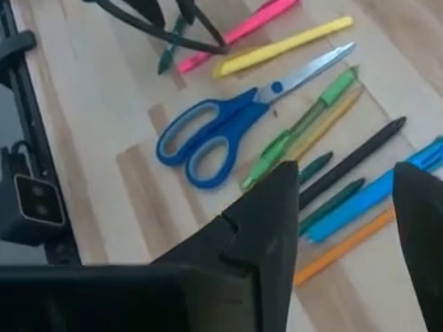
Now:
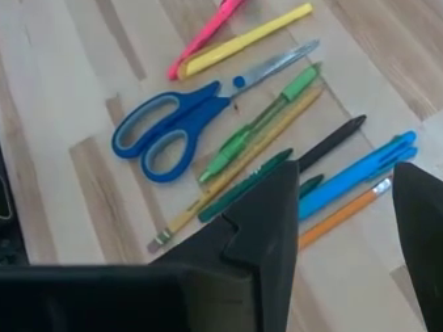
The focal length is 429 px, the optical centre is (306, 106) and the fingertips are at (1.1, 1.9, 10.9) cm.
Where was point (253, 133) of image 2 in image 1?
[293, 138]
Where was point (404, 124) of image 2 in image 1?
out of view
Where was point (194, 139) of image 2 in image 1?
[235, 146]
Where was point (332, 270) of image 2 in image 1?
[378, 273]
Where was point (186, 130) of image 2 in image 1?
[227, 137]
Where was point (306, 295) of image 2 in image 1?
[352, 296]
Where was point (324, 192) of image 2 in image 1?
[367, 195]
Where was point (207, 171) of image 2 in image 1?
[249, 176]
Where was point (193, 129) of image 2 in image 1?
[233, 135]
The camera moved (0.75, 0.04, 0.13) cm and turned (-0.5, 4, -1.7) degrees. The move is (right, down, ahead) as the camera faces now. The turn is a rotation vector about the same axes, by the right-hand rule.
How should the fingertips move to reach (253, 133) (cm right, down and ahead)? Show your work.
Same point in image 1: (293, 138)
Lens distortion: small
With the camera's turn undone = (293, 138) rotated by (0.5, -4, 1.7) degrees = (262, 134)
Disparity in x = 262 - 253 = 9 px, too small to triangulate
Depth by eye ≈ 35.3 cm
Right of the camera = (x - centre x) × depth / focal length = (253 - 306) × 35.3 / 429 = -4.4 cm
Down from the camera = (y - centre y) × depth / focal length = (133 - 106) × 35.3 / 429 = 2.2 cm
Offset = (right, down, depth) - fingertips = (-4.4, 2.2, 35.3) - (1.1, 1.9, 10.9) = (-5.5, 0.3, 24.4) cm
Would the fingertips close on that exact spot? no
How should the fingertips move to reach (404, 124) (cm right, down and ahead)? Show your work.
Same point in image 1: out of view, so can't triangulate
Depth by eye ≈ 34.4 cm
Right of the camera = (x - centre x) × depth / focal length = (404 - 306) × 34.4 / 429 = 7.9 cm
Down from the camera = (y - centre y) × depth / focal length = (124 - 106) × 34.4 / 429 = 1.4 cm
Offset = (right, down, depth) - fingertips = (7.9, 1.4, 34.4) - (1.1, 1.9, 10.9) = (6.8, -0.5, 23.5) cm
Would the fingertips close on that exact spot? no
